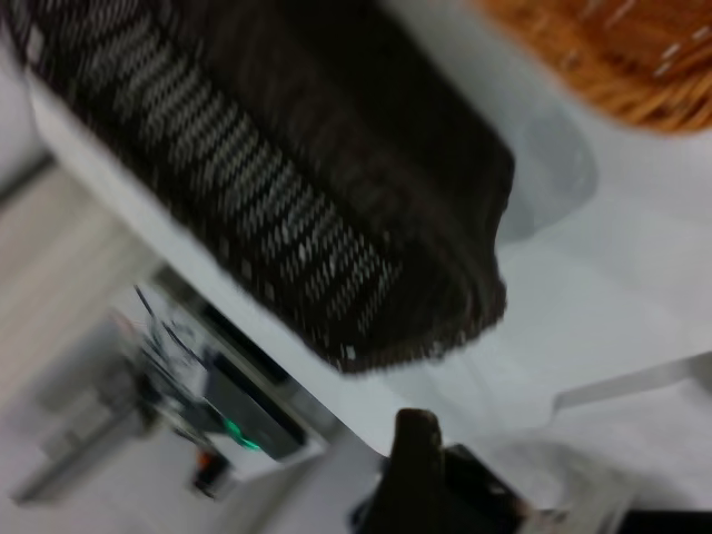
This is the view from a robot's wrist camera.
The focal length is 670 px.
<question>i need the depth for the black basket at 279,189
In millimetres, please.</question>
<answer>432 mm</answer>
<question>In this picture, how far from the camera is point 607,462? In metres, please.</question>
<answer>0.514 m</answer>
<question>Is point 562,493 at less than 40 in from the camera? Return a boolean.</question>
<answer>true</answer>
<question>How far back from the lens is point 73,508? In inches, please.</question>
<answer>78.2 in</answer>
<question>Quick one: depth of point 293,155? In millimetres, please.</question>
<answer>436 mm</answer>
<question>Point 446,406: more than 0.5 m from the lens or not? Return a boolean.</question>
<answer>true</answer>
